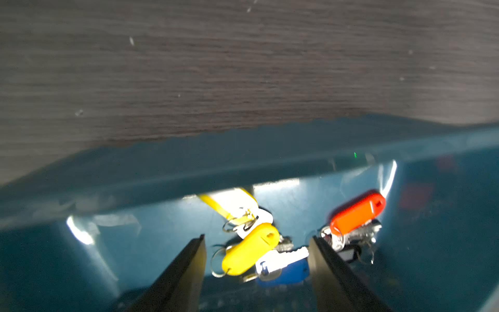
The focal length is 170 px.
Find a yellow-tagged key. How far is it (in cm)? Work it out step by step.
Pixel: (241, 257)
Opposite edges: (223, 270), (276, 229)
Size in the image = √((276 − 223)² + (270 − 229)²) = 67 px
Actual size ≈ 4.8 cm
Distance from the camera = focal length × actual size / size in the image = 170 × 4.8 / 67 = 12.2 cm
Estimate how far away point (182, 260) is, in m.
0.074
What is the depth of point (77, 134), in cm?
8.8
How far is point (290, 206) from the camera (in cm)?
12.6
